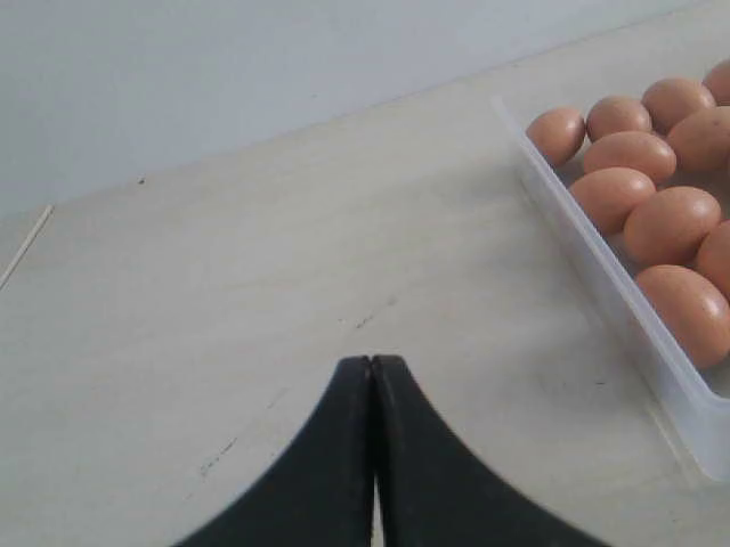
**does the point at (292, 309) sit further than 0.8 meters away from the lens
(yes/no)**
no

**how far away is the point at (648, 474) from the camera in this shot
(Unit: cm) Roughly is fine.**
It's roughly 25 centimeters from the lens.

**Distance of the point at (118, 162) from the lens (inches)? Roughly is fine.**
It's 26 inches away.

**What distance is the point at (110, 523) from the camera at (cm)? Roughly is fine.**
Roughly 30 centimeters.

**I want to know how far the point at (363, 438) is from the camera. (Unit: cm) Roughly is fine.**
That's 9 centimeters.

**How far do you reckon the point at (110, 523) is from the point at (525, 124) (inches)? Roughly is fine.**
That's roughly 17 inches.

